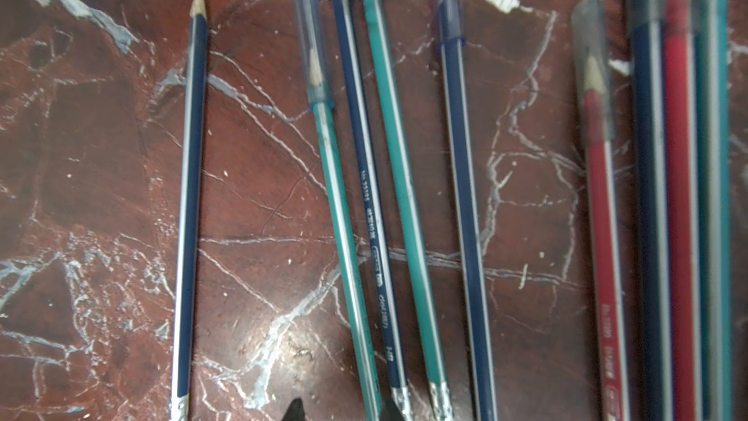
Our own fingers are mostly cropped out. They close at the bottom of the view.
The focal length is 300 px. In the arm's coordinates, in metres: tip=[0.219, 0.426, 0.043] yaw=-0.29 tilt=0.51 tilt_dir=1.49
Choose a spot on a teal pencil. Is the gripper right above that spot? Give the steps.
Teal pencil: pixel (350, 277)
Going straight down, the gripper lands at: (350, 377)
Offset right in the picture ≈ 0.000 m
Offset up in the picture ≈ 0.039 m
Picture right, in the arm's axes = (cos(yaw), sin(yaw)) = (cos(-0.29), sin(-0.29)) = (0.958, -0.286)
Picture up, in the arm's axes = (-sin(yaw), cos(yaw)) = (0.286, 0.958)
Move = offset right × picture right + offset up × picture up = 0.000 × (0.958, -0.286) + 0.039 × (0.286, 0.958) = (0.011, 0.037) m
Target = tip + move = (0.219, 0.426) + (0.011, 0.037) = (0.230, 0.463) m
Length of the move = √(0.011² + 0.037²) = 0.039 m
Lined up (within 0.02 m)? 0.039 ≥ 0.02, so no
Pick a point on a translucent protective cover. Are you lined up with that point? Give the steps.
Translucent protective cover: pixel (314, 46)
Going straight down, the gripper lands at: (350, 377)
Offset right in the picture ≈ -0.014 m
Offset up in the picture ≈ 0.123 m
Picture right, in the arm's axes = (cos(yaw), sin(yaw)) = (cos(-0.29), sin(-0.29)) = (0.958, -0.286)
Picture up, in the arm's axes = (-sin(yaw), cos(yaw)) = (0.286, 0.958)
Move = offset right × picture right + offset up × picture up = -0.014 × (0.958, -0.286) + 0.123 × (0.286, 0.958) = (0.022, 0.122) m
Target = tip + move = (0.219, 0.426) + (0.022, 0.122) = (0.241, 0.548) m
Length of the move = √(0.022² + 0.122²) = 0.124 m
Lined up (within 0.02 m)? 0.124 ≥ 0.02, so no
